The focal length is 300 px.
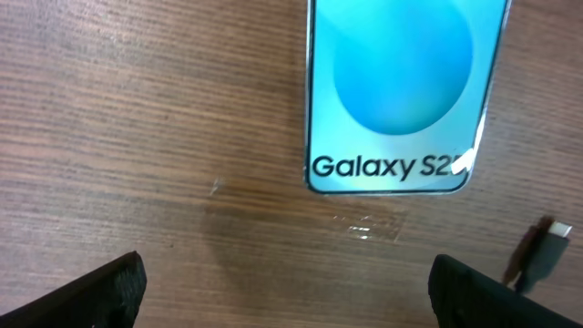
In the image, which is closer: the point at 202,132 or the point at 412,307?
the point at 202,132

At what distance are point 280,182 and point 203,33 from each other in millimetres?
64

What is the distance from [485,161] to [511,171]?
1.5cm

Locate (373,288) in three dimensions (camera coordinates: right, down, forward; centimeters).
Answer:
(4.1, 6.2, 14.9)

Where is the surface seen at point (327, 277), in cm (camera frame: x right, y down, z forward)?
(1.7, 5.5, 14.4)

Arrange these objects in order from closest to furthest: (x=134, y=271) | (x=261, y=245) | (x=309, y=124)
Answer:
(x=134, y=271), (x=309, y=124), (x=261, y=245)

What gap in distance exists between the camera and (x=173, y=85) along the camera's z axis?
0.109m

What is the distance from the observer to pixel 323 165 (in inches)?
4.58

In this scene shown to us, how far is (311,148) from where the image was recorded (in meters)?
0.114

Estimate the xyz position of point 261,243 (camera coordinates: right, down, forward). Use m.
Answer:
(-0.014, 0.036, 0.134)

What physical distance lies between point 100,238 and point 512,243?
0.195 metres

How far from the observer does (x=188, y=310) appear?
0.144 m

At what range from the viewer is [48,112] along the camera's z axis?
0.356ft

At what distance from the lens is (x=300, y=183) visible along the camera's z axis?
0.414 feet

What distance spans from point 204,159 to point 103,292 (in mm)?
59

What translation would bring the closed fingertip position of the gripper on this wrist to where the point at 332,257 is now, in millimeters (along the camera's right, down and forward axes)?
(20, 10, 45)

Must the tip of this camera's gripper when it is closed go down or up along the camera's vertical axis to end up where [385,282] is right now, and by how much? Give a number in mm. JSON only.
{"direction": "down", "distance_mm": 26}

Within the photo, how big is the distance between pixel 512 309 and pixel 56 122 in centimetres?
15.2

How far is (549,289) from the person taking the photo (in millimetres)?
159

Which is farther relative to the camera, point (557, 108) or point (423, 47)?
point (557, 108)

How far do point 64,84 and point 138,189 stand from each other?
0.151 ft

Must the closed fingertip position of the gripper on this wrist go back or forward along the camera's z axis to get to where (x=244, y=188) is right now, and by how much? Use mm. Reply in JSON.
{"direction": "forward", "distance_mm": 30}

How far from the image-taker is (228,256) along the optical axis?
135mm

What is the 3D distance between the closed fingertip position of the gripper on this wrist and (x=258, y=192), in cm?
4.0

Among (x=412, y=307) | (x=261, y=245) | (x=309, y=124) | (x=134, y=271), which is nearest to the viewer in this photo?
(x=134, y=271)

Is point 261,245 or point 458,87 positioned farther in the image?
point 261,245

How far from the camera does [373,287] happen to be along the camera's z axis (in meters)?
0.148
